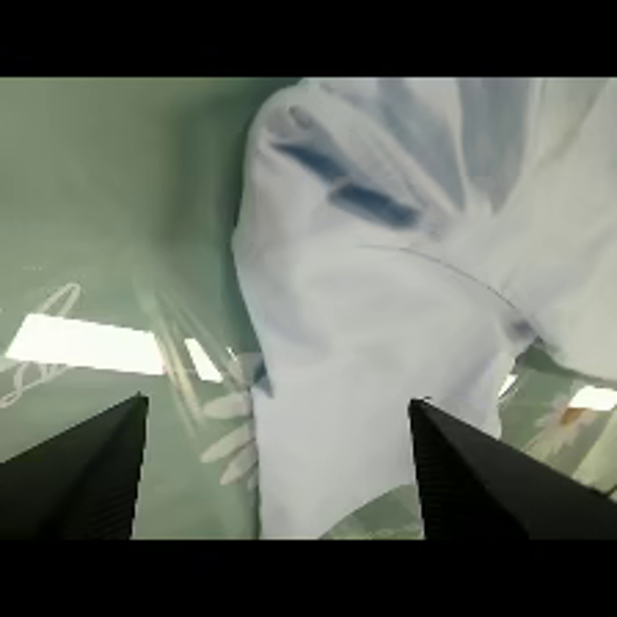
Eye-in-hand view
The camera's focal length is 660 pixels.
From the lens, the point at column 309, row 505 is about 36 centimeters away.
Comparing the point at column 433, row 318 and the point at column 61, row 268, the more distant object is the point at column 433, row 318.
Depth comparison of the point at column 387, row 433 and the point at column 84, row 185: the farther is the point at column 387, row 433.
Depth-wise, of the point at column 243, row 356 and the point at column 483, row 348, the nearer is the point at column 243, row 356.
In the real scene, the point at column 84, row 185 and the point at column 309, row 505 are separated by 24 centimeters, point to point.
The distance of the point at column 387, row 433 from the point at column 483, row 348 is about 7 centimeters.
